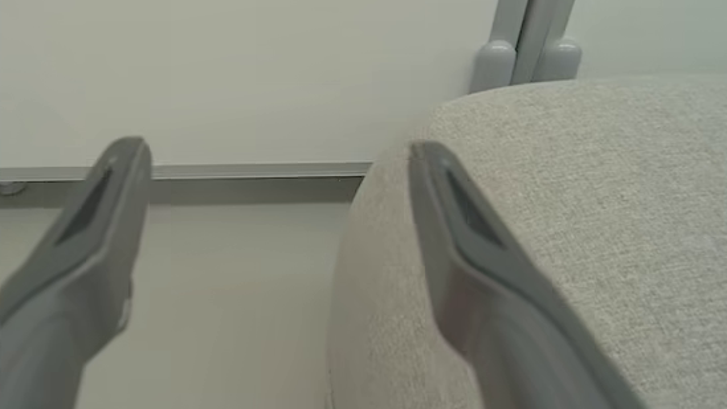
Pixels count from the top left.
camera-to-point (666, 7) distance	68.8 centimetres.
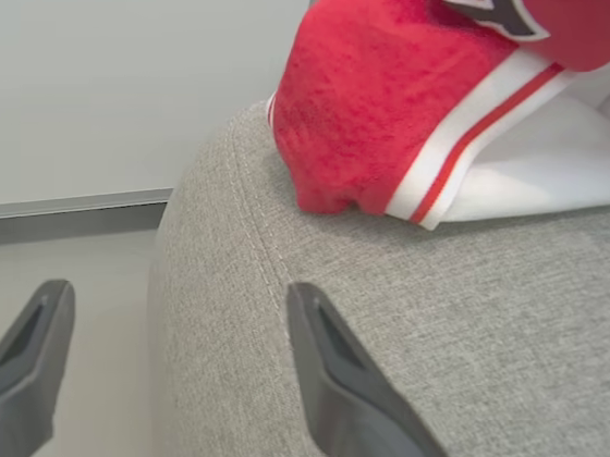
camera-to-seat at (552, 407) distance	15.6 centimetres.
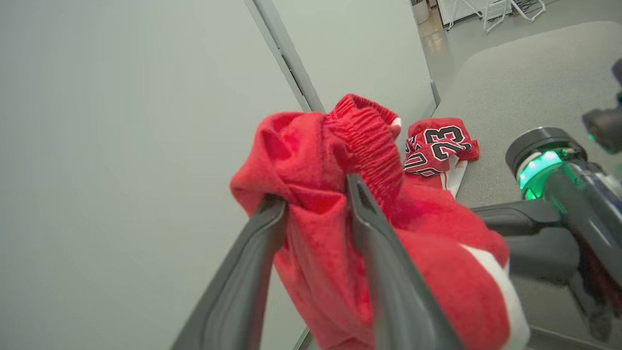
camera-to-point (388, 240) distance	7.5 centimetres.
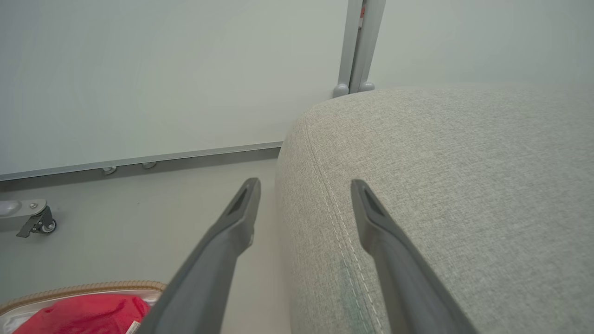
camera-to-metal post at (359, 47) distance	52.0 centimetres.
